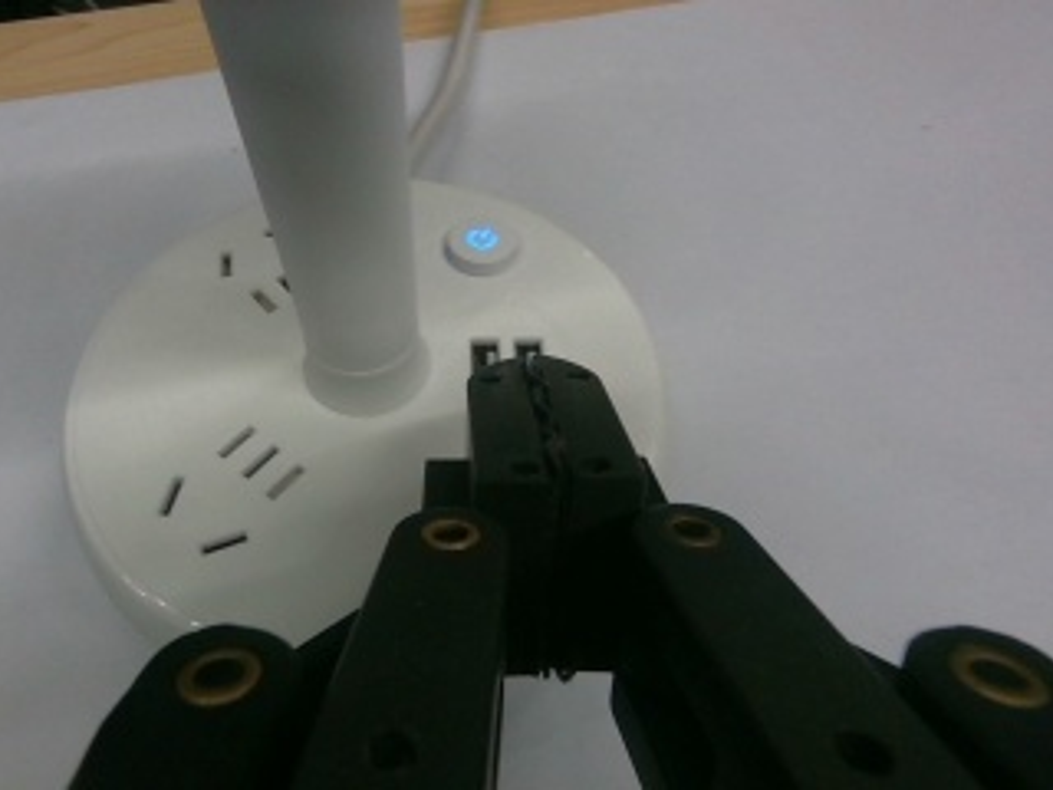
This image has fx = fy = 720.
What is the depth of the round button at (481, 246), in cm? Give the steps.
True size ≈ 1.6 cm
Endpoints: (445, 246), (518, 246)
Apparent size = 518 - 445 = 73 px
Depth = focal length · true size / apparent size = 720 · 1.6 / 73 = 15.8 cm
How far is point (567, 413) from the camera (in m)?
0.092
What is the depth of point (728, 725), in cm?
5.4
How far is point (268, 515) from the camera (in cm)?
12.1
